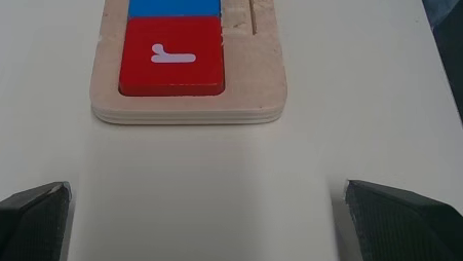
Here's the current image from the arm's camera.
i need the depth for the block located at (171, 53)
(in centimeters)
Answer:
12.5
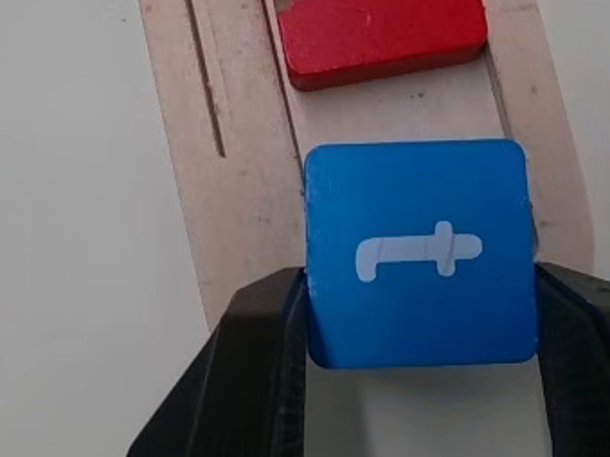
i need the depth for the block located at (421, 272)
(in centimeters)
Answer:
9.2
